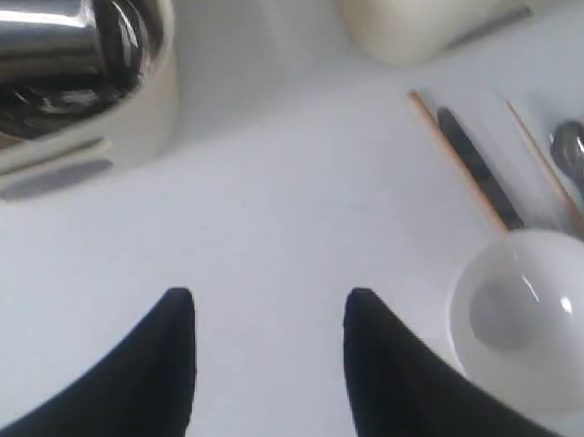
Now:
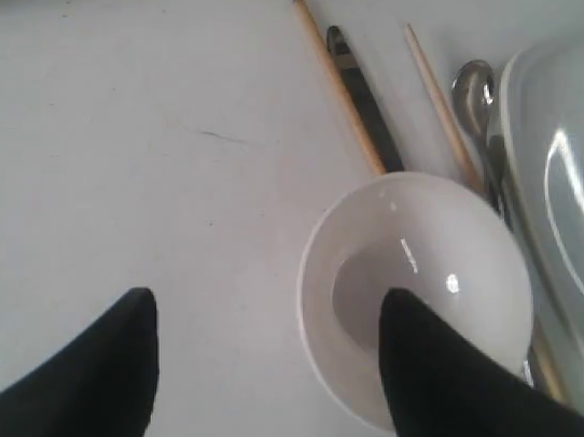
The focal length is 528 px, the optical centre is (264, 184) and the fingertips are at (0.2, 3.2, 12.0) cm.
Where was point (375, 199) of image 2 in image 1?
[501, 253]
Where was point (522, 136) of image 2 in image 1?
out of view
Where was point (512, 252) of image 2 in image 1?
out of view
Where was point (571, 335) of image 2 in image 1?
out of view
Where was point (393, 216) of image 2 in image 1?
[516, 263]
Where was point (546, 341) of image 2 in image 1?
out of view
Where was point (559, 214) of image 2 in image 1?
out of view
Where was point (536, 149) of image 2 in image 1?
out of view
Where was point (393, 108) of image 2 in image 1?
[502, 168]
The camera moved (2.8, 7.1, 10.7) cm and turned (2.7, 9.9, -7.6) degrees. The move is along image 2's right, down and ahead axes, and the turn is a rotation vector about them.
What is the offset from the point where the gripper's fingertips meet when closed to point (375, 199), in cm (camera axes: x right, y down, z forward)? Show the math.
Match in image 1: (501, 253)
Lens distortion: small
Without the rotation = (501, 253) rotated by (-2.7, -9.9, 7.6) degrees = (388, 297)
Shift in y = 297 − 199 = 98 px
Pixels from centre = 297 − 184 = 113 px
Depth = (focal length × move down − pixels from centre × move ahead) ÷ shift = (528 × 7.1 − 113 × 10.7) ÷ 98 = (3748.8 − 1209.1) ÷ 98 = 2539.7 ÷ 98 = 25.9 cm
Right of the camera = (x − centre x) × depth ÷ focal length = (375 − 264) × 25.9 ÷ 528 = 5.4 cm
Down from the camera = (y − centre y) × depth ÷ focal length = (199 − 184) × 25.9 ÷ 528 = 0.7 cm
From the fingertips = (right, down, depth) − fingertips = (5.4, 0.7, 25.9) − (0.2, 3.2, 12.0) = (5.2, -2.5, 13.9) cm
Between the fingers? no
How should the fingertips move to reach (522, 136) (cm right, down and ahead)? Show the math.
Match in image 1: out of view, so can't triangulate
Estimated depth ≈ 30.8 cm
Right of the camera ≈ 14.9 cm
Down from the camera ≈ -2.8 cm
From the fingertips = (right, down, depth) − fingertips = (14.9, -2.8, 30.8) − (0.2, 3.2, 12.0) = (14.7, -6.0, 18.8) cm
Between the fingers? no
